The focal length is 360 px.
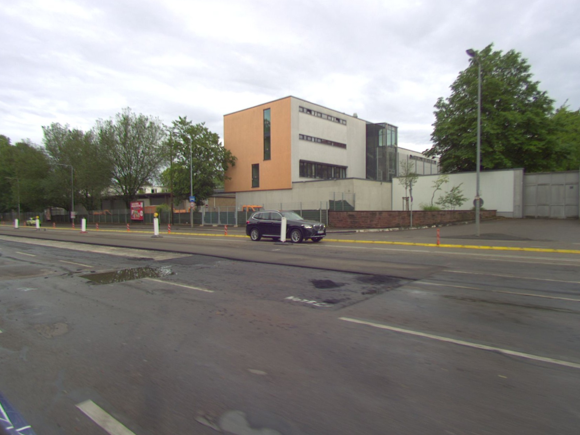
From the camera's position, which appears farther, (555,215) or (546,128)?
(546,128)

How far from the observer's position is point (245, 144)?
4577 cm

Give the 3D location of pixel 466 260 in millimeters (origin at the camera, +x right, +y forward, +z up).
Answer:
(5171, 10812, -1234)

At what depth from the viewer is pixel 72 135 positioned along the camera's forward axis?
3008 inches

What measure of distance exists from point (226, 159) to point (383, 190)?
20.5 m

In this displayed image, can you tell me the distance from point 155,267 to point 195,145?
108ft

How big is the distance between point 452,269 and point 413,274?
1.22 meters

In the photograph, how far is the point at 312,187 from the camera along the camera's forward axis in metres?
38.8

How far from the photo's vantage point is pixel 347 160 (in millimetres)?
49196

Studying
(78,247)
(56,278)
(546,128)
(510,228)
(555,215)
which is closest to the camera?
(56,278)

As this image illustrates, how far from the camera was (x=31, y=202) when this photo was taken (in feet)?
238

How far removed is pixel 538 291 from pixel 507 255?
575 centimetres

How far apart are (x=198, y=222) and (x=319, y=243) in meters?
28.3

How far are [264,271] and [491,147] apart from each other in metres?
35.8

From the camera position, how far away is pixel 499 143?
34.6 m

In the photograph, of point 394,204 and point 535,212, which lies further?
point 394,204

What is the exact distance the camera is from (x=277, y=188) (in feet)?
138

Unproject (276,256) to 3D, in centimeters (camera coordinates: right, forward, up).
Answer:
(-48, 1305, -137)

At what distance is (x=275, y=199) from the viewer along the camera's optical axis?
139 ft

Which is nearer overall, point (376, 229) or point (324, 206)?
point (376, 229)

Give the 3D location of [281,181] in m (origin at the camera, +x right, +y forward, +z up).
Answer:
(-0.96, 41.61, 4.05)

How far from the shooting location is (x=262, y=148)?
4370 cm

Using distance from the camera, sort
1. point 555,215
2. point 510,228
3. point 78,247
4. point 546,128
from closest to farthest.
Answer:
point 78,247 < point 510,228 < point 555,215 < point 546,128
